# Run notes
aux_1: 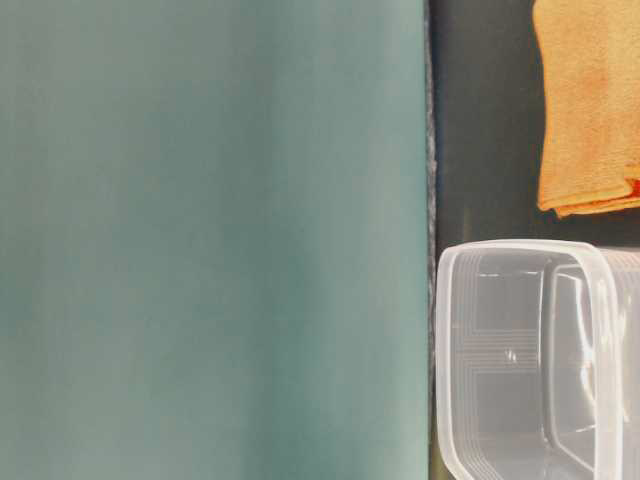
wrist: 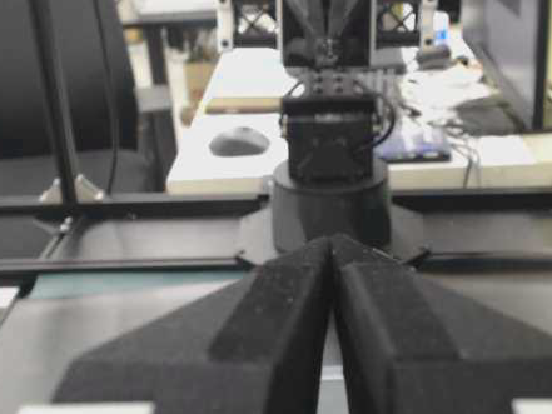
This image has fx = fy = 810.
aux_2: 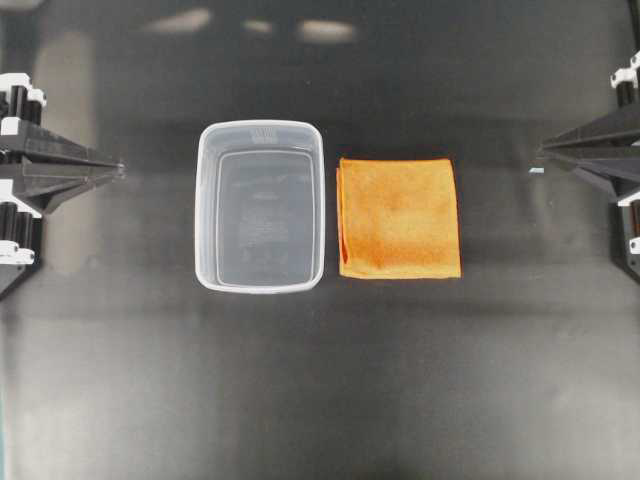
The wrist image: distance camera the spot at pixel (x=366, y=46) Roughly 55.1 centimetres
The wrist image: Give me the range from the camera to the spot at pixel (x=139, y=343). Roughly 9.1 centimetres
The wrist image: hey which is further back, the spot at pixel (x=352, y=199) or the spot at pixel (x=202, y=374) The spot at pixel (x=352, y=199)
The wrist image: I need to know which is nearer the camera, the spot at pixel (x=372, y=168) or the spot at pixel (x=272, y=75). The spot at pixel (x=372, y=168)
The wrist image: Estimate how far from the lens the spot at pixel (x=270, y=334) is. Roughly 9.5 centimetres
